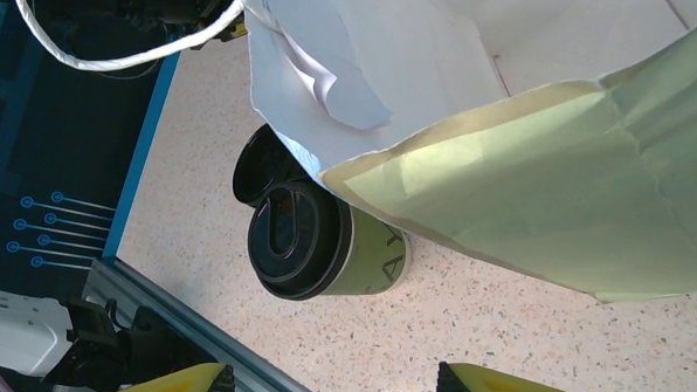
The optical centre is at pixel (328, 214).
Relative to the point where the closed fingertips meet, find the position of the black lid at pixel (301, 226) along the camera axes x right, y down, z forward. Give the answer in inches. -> -0.8, -1.0, 8.3
